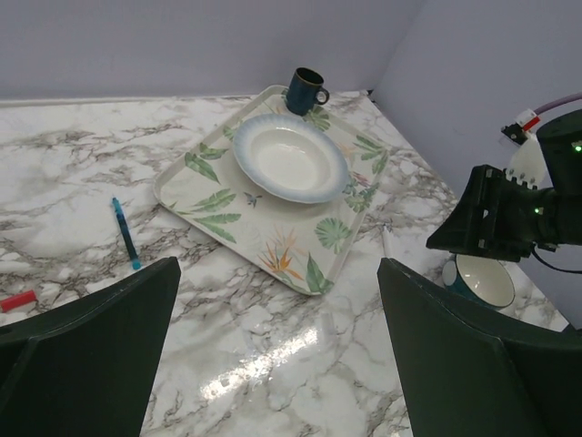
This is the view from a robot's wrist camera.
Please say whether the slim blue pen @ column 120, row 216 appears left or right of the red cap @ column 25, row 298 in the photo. right
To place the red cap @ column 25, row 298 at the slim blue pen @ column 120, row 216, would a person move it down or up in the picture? up
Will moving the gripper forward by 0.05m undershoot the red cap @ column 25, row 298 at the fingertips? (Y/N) Y
